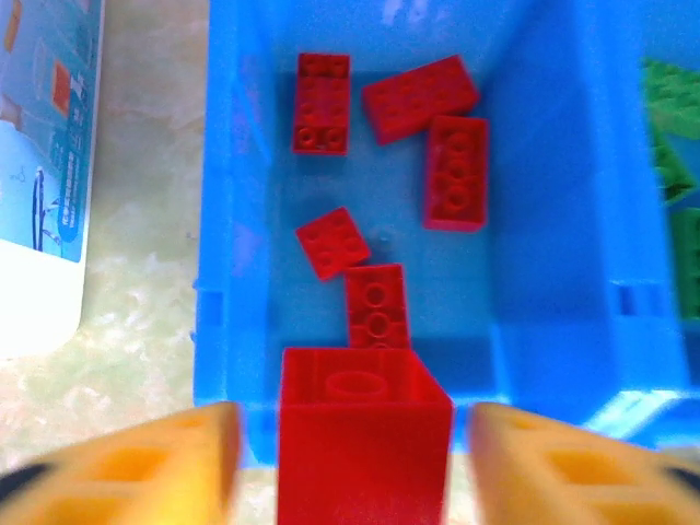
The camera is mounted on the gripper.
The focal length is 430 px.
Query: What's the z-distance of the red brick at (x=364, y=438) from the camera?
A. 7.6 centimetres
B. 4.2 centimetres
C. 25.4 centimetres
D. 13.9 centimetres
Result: A
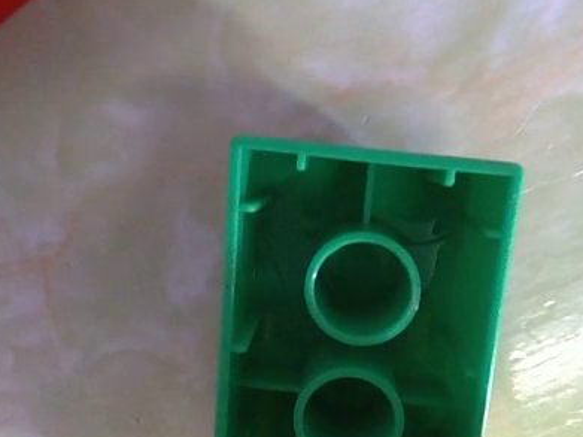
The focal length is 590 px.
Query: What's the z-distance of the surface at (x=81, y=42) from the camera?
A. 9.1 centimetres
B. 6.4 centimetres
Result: A
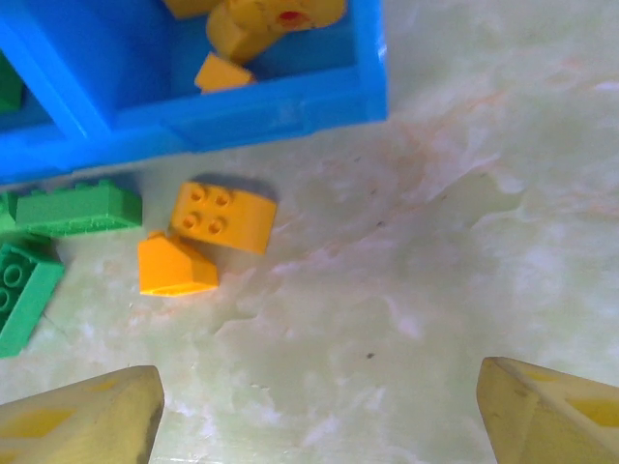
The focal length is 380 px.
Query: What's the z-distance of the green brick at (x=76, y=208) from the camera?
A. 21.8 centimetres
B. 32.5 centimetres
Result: A
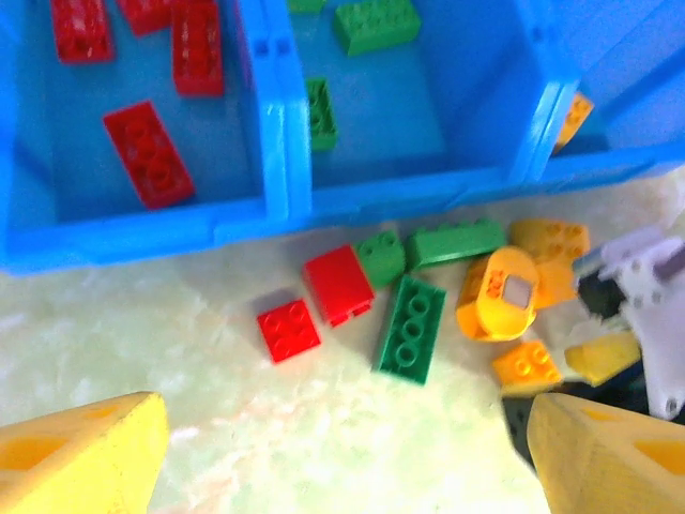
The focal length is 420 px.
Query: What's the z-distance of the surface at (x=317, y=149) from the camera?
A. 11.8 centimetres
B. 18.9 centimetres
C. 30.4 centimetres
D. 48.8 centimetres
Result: C
